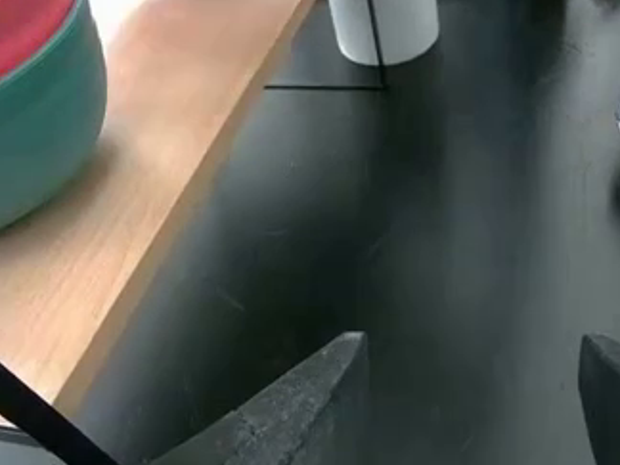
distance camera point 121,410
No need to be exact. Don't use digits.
three hundred ninety-three millimetres
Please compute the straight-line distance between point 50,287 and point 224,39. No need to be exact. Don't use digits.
one hundred seventy-seven millimetres
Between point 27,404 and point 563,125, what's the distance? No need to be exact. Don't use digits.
four hundred fifteen millimetres
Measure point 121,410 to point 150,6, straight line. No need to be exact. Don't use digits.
two hundred forty-nine millimetres
